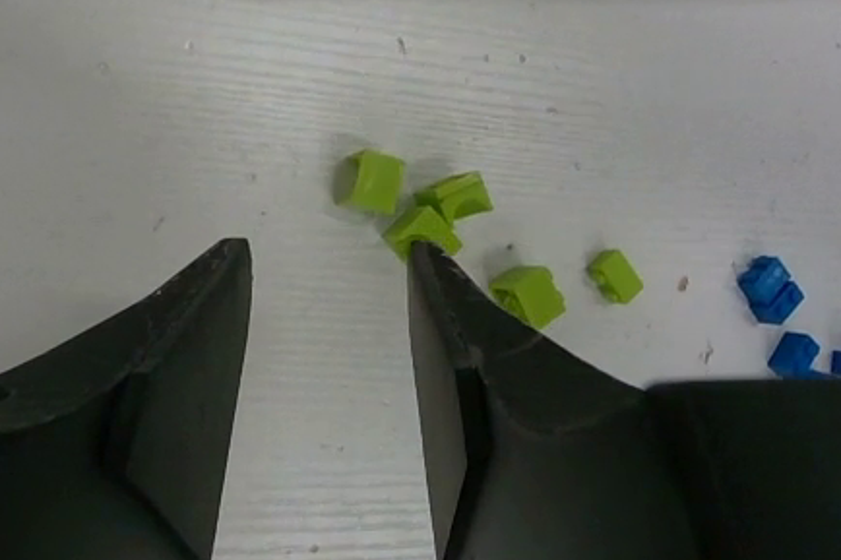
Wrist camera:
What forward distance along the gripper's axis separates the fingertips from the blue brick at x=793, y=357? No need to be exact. ~0.04 m.
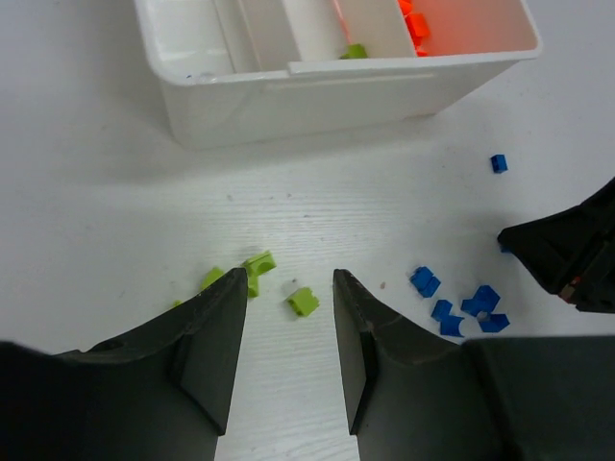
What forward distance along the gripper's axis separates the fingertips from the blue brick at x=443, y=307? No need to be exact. ~0.06 m.
